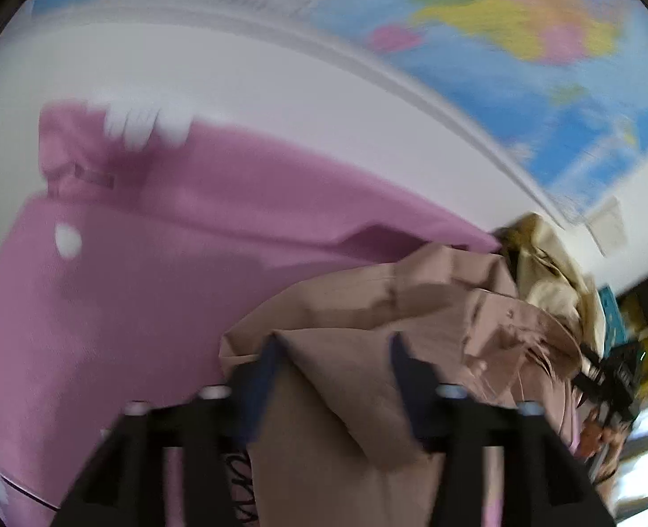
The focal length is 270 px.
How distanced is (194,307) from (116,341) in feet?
0.208

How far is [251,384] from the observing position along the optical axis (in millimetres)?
84

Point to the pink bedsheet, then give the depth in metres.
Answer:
[163, 277], 0.177 metres

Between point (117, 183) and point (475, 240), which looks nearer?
point (117, 183)

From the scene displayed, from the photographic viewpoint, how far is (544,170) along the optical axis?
0.243 metres

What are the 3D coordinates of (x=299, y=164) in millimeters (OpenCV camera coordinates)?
(-23, -92, 245)

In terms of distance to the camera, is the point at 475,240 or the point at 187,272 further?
the point at 475,240

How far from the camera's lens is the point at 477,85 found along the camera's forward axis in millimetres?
173

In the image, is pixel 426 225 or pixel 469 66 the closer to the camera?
pixel 469 66

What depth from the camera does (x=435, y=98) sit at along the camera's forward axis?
0.632 ft

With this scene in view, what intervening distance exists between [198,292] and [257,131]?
0.488 feet

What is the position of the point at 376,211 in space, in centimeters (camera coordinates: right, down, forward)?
(5.7, -5.7, 29.4)

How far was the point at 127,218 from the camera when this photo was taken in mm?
183

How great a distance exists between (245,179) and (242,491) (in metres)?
0.254

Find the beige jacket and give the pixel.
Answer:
(354,321)

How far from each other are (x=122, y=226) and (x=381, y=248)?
0.280 meters

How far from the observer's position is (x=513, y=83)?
0.529ft

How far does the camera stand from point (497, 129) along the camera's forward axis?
209mm

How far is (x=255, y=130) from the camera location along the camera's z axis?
0.732 feet
